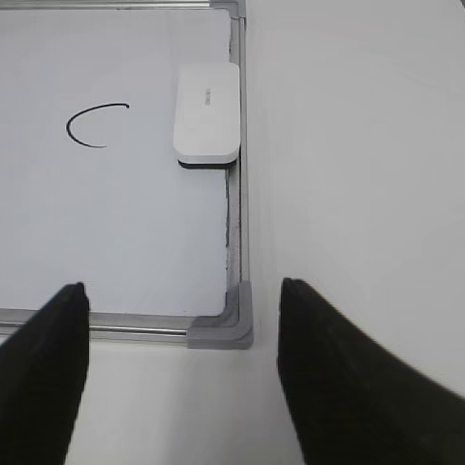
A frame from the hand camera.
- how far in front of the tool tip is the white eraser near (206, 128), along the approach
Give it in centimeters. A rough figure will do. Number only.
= 33
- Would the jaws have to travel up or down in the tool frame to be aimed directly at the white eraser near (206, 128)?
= down
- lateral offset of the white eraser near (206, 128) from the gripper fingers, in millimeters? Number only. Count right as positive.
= 29
